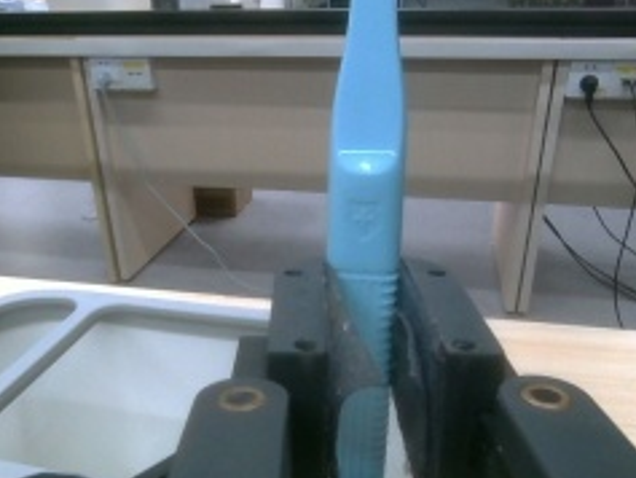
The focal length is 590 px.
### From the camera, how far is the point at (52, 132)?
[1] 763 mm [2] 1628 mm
[2] 1628 mm

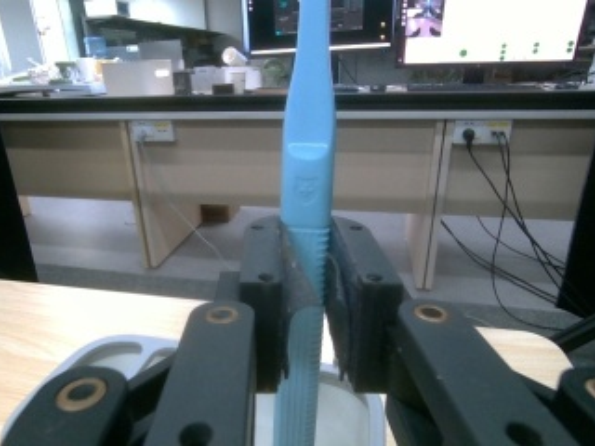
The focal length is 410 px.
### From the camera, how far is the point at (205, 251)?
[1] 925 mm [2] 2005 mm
[2] 2005 mm

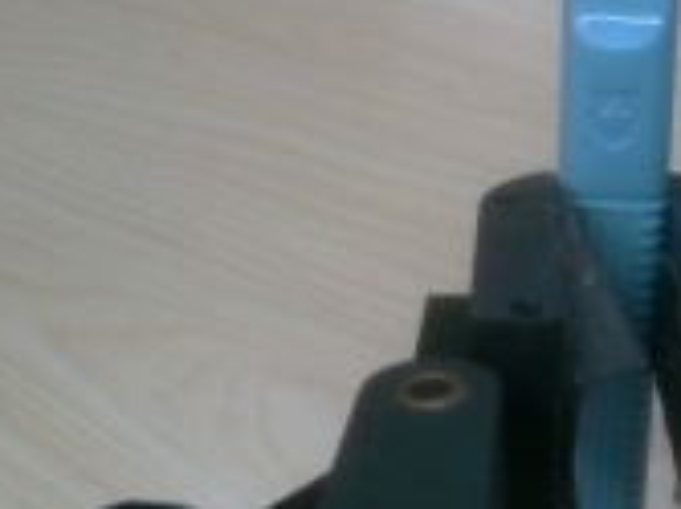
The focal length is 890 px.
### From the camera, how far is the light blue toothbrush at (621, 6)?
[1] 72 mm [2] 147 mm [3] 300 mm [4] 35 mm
[1] 72 mm

